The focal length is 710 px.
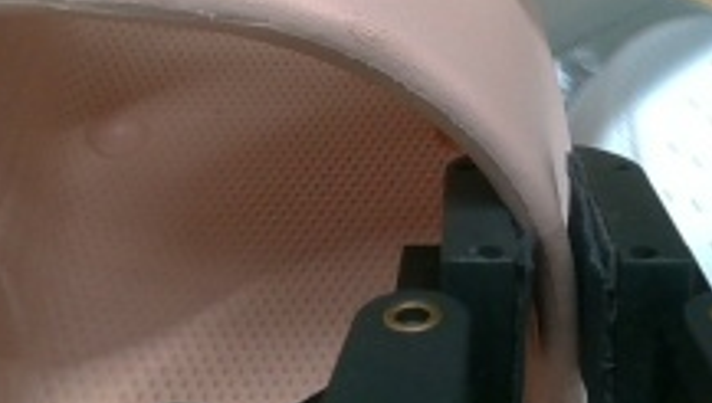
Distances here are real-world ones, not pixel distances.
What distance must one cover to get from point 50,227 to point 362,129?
0.206 feet

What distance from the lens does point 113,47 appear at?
0.539ft

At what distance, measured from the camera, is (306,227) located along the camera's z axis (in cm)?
15.0

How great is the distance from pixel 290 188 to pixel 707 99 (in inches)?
3.83

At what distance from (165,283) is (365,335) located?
81 mm

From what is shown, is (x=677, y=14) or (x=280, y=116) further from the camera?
(x=677, y=14)

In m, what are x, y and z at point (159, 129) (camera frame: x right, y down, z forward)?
(-0.040, -0.015, 0.161)

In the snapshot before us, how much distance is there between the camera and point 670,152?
0.488ft

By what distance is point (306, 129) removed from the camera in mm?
158

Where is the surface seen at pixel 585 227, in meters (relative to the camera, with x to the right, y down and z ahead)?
(0.030, 0.003, 0.089)

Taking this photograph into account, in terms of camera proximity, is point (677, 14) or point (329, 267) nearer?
point (329, 267)

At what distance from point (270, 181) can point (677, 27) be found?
0.112 m

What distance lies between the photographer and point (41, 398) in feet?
0.422

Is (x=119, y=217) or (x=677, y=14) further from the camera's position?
(x=677, y=14)

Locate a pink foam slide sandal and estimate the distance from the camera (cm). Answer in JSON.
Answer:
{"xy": [126, 185], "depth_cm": 15.5}

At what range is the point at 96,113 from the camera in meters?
0.163

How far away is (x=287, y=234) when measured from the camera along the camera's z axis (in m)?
0.150

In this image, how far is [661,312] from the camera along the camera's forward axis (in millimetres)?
75
